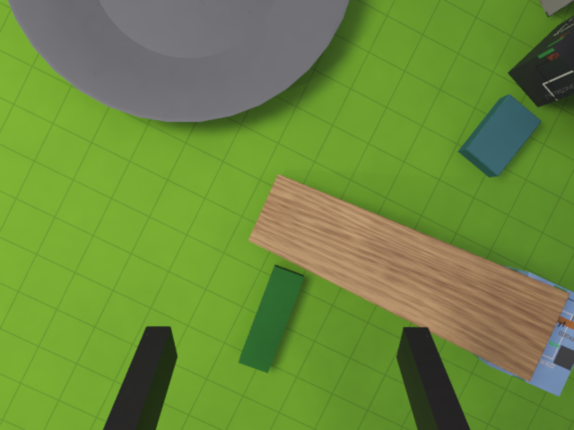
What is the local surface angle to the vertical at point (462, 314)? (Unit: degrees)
about 66°
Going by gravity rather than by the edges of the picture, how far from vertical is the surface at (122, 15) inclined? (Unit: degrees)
about 90°
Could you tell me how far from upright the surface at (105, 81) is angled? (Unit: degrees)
about 64°
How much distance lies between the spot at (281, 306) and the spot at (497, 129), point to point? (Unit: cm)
about 20.3 cm
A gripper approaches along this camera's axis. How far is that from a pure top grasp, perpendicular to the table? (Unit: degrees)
about 3°
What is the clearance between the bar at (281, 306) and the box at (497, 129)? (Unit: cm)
about 15.0 cm
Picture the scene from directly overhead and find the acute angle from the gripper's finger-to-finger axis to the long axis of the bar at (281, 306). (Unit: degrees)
about 69°
